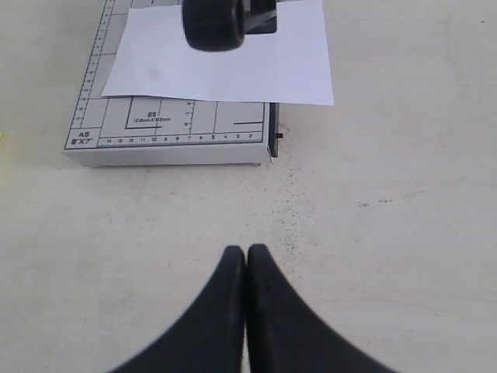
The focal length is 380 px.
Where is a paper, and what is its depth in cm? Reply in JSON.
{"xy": [282, 66], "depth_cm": 31.6}
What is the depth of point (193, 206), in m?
0.319
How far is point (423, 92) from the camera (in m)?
0.322
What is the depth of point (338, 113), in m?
0.329
